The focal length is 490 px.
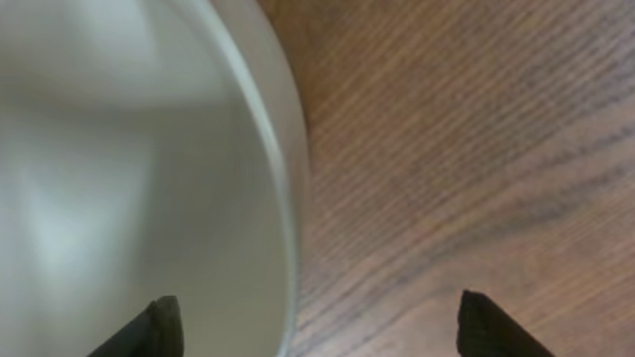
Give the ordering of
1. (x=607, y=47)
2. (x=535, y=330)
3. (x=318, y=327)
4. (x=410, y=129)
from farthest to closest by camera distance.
(x=318, y=327) → (x=535, y=330) → (x=410, y=129) → (x=607, y=47)

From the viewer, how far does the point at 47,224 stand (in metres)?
0.193

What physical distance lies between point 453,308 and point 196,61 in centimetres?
11.7

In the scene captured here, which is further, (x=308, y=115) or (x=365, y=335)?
(x=365, y=335)

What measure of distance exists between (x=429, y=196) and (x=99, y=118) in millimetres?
116

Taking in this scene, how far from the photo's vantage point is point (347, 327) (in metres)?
0.183

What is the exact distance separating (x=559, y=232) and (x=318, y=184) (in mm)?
74

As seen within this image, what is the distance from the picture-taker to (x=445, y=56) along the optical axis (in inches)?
5.14

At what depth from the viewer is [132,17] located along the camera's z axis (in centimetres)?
14.5

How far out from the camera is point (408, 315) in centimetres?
17.4

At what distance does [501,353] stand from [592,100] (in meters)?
0.085

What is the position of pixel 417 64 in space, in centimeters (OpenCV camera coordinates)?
(2.8, -3.2, 13.4)

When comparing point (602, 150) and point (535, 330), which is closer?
point (602, 150)

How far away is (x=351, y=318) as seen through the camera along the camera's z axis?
18.0 centimetres

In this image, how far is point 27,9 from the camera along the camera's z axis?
0.153 metres

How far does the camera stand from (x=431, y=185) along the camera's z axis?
0.149 meters

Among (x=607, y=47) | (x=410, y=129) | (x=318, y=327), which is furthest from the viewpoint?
(x=318, y=327)

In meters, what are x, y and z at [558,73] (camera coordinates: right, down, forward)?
(0.063, -0.028, 0.127)

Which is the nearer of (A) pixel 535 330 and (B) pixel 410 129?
(B) pixel 410 129

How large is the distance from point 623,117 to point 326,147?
8.2 cm

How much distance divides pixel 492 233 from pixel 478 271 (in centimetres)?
1.5

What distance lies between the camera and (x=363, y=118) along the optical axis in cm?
14.4

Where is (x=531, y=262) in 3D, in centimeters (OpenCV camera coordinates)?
(6.6, 2.6, 15.3)
